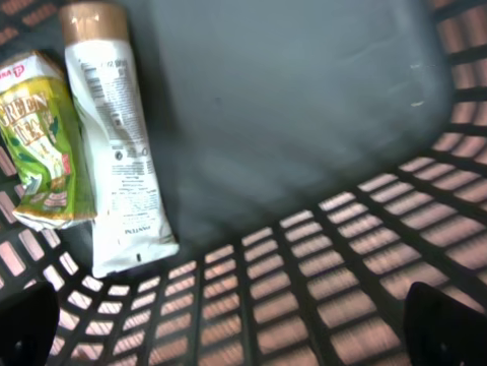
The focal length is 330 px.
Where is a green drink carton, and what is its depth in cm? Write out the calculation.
Pixel: (37, 142)
Opposite edges: (15, 56), (64, 228)
Size in the image = √((64 − 15)² + (228 − 56)²) = 179 px
Actual size ≈ 13.2 cm
Depth = focal length × actual size ÷ size in the image = 330 × 13.2 ÷ 179 = 24.3 cm
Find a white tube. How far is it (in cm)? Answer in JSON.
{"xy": [119, 142], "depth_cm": 25.5}
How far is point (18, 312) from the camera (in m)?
0.078
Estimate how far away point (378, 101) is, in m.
0.279
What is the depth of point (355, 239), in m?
0.216
